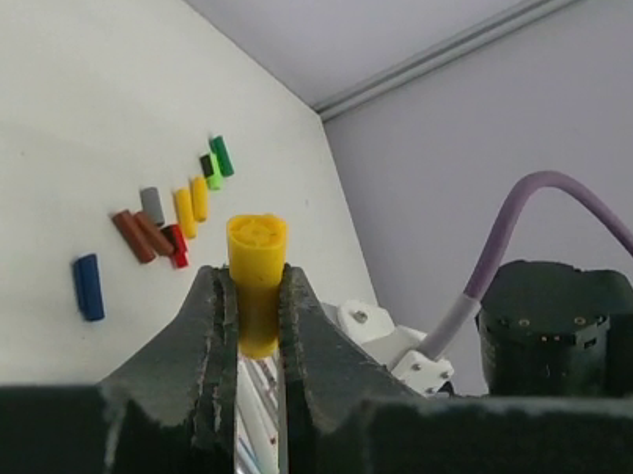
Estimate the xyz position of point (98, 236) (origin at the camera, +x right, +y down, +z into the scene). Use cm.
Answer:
(-14.6, 0.0, 40.0)

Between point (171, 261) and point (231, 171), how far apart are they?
160mm

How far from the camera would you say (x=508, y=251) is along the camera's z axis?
2.881ft

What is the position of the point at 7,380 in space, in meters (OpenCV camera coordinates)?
(-0.155, 0.072, 0.298)

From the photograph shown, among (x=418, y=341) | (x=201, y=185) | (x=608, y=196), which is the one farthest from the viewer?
(x=608, y=196)

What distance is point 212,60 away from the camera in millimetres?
687

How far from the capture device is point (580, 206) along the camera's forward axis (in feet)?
2.79

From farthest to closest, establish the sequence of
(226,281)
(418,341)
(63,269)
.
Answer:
(63,269)
(418,341)
(226,281)

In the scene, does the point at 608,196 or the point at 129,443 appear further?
the point at 608,196

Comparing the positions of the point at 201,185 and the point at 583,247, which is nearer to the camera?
the point at 201,185

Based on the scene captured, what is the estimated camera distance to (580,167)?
2.822 feet

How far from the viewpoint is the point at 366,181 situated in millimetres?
987

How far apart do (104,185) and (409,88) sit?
667 millimetres

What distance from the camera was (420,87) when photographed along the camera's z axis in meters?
0.98

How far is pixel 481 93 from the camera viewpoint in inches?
36.89

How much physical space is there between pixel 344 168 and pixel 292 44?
23.6cm

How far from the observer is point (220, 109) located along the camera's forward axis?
0.66 metres

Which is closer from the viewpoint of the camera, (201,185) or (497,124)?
(201,185)

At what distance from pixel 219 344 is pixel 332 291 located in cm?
65.3

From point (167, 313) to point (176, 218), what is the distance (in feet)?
0.29

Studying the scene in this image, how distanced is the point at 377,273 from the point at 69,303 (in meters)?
0.64

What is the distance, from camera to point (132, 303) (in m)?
0.41

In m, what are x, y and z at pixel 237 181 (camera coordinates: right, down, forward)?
(-0.081, -0.058, 0.628)
